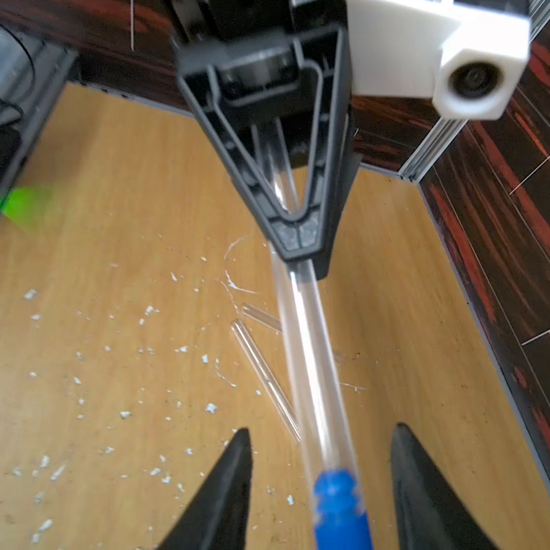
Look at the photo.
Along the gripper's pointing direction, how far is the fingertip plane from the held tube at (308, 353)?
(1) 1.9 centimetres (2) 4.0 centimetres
1
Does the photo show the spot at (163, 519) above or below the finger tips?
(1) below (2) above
1
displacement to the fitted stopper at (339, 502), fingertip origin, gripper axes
0.6 centimetres right, then 0.9 centimetres down, then 1.0 centimetres back
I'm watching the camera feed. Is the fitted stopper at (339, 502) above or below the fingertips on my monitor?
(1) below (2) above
1
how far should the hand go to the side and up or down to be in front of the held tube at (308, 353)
0.3 centimetres left, then 1.5 centimetres up
